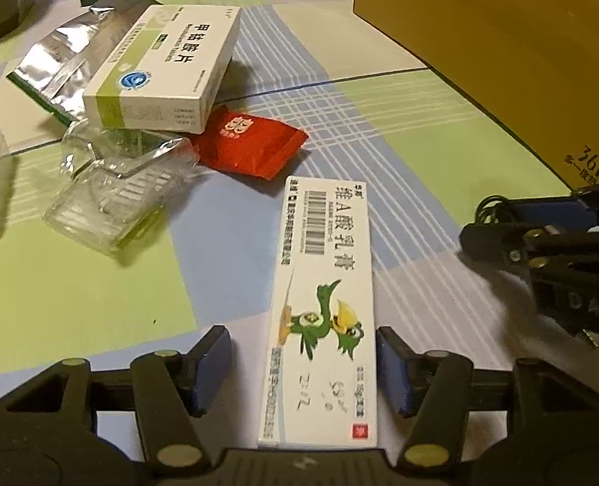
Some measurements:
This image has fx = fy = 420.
<question>What's the distance to pixel (420,321) from the camera position, in centimetres? Just the number.</question>
<answer>18.4</answer>
<question>Which of the two, pixel (38,299) or pixel (533,259), is further from the camera?</question>
<answer>pixel (38,299)</answer>
<question>in the picture how much farther away pixel (37,177) is than pixel (136,308)
[centimetres] Just the number.</question>
<answer>5.1</answer>
